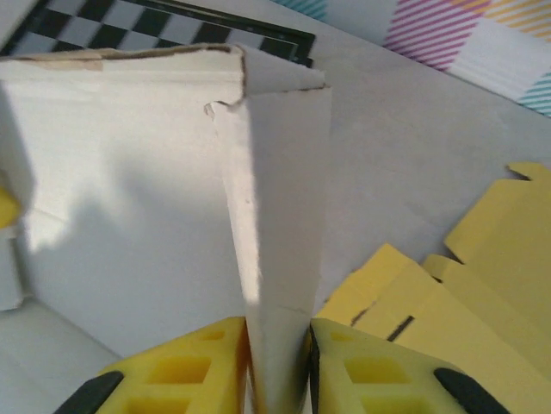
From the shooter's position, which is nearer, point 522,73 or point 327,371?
point 327,371

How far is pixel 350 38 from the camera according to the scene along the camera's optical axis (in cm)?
44.0

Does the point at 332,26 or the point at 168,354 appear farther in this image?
the point at 332,26

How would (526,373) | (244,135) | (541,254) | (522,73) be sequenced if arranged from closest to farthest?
(244,135)
(526,373)
(541,254)
(522,73)

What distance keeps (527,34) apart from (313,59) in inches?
8.81

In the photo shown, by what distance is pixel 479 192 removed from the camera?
14.41 inches

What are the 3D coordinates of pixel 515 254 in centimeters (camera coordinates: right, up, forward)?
(24.1, -4.5, 33.1)

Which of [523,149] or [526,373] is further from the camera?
[523,149]

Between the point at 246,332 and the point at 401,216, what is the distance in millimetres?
311

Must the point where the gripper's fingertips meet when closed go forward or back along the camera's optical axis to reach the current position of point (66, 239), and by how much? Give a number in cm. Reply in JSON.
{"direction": "forward", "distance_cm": 8.8}

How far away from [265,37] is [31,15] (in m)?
0.30

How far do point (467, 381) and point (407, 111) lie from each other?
0.39 meters

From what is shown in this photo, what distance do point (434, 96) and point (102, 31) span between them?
41.1 cm

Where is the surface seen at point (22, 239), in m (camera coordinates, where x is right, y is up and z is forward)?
(-0.144, -0.018, 0.194)

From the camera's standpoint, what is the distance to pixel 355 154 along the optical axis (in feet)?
1.27

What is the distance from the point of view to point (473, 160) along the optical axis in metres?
0.38

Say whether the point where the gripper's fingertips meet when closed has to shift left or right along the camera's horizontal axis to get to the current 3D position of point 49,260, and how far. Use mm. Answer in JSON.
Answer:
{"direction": "left", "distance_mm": 129}

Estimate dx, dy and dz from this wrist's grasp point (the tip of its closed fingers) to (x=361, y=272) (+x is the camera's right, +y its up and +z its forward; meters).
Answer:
(0.087, -0.029, 0.240)

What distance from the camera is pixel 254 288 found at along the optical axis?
61 millimetres

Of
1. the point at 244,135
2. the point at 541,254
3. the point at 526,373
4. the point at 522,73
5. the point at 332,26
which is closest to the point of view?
the point at 244,135

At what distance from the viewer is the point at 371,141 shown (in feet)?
1.28

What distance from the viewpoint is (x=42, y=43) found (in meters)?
0.41

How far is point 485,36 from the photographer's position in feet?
1.19

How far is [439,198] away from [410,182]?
35 mm

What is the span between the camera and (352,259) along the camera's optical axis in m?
0.35

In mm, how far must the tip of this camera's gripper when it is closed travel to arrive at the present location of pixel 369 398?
39

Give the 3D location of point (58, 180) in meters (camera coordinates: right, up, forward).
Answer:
(-0.106, 0.014, 0.167)
